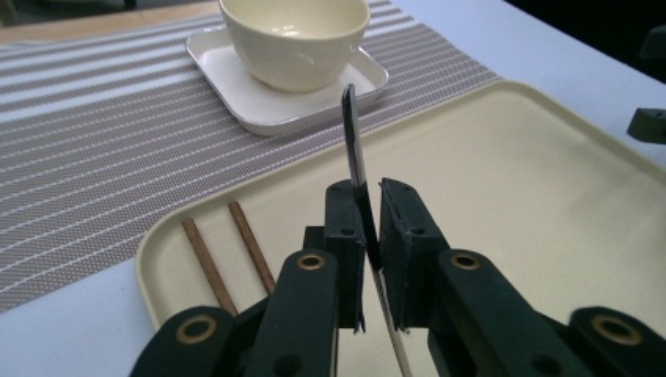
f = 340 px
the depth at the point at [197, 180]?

233 mm or so.

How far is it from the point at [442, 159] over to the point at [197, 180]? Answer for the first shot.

approx 186 mm

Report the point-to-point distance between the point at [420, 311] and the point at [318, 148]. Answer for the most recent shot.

It's about 199 mm.

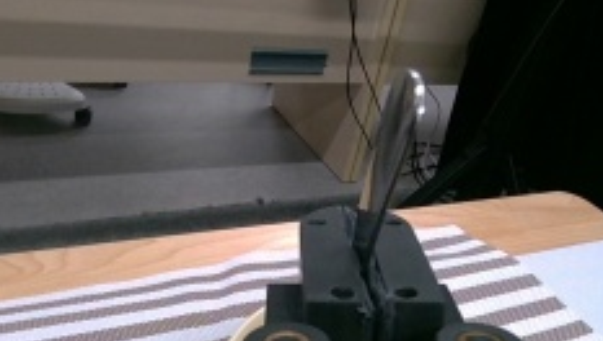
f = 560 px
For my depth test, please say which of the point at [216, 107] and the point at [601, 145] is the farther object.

the point at [216, 107]

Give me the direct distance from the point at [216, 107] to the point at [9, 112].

Looks like 687 mm.

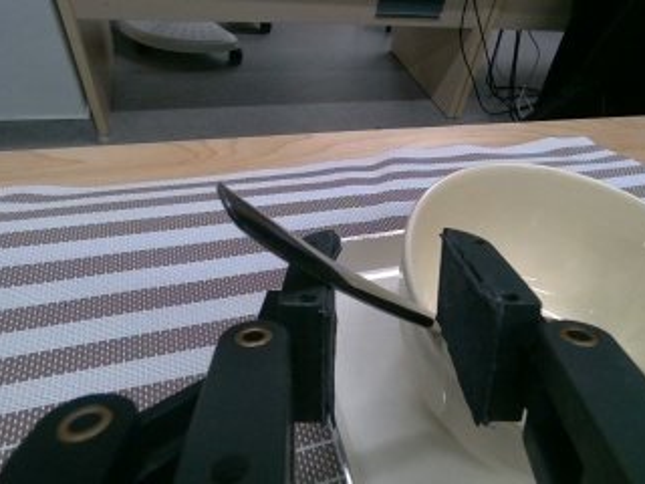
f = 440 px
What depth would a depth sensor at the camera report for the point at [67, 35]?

Roughly 1069 mm.

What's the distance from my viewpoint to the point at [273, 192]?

Approximately 257 mm.

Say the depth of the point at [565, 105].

About 1232 mm.

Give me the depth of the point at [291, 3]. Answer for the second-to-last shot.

It's 1350 mm away.

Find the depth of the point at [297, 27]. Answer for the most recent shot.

1978 mm, roughly.

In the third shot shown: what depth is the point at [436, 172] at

It's about 285 mm away.

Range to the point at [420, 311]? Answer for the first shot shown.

Approximately 81 mm.

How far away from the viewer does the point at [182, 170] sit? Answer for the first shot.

Somewhere near 237 mm.

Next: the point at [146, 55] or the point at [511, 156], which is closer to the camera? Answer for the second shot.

It's the point at [146, 55].

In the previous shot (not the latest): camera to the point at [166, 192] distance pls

It's about 1516 mm away.

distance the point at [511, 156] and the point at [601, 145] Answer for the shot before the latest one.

Best guess: 236 mm.

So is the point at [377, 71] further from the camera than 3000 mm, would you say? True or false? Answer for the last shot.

False.

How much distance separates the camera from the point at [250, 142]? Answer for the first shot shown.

I'd estimate 262 mm.

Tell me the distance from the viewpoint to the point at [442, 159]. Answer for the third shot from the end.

274 mm or so.

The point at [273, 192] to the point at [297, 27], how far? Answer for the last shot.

~1964 mm

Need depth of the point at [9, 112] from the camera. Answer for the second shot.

Estimated at 1626 mm.

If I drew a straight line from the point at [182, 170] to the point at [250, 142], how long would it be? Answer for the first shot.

It comes to 53 mm.

